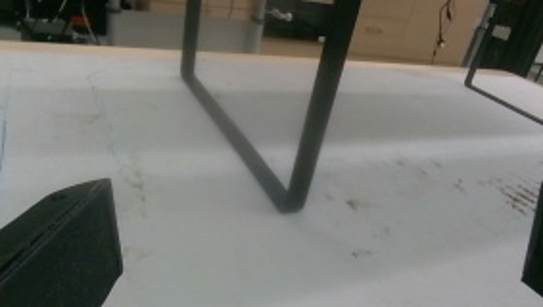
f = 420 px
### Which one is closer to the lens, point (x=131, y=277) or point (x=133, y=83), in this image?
Point (x=131, y=277).

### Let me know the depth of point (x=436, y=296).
7.2 inches.

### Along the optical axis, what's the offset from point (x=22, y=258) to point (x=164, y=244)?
4.7 inches.

